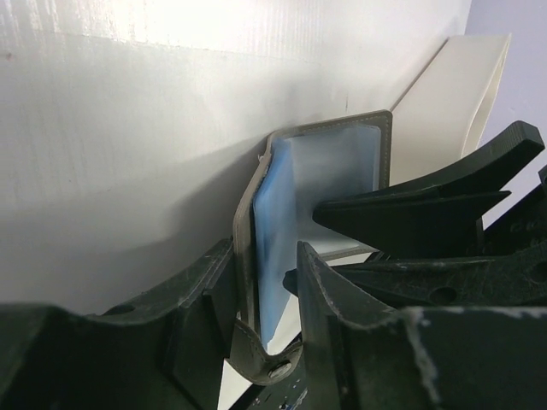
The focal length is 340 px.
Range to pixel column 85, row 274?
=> 11.6 cm.
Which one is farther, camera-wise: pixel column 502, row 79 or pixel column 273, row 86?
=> Pixel column 502, row 79.
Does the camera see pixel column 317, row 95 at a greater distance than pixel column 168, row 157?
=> Yes.
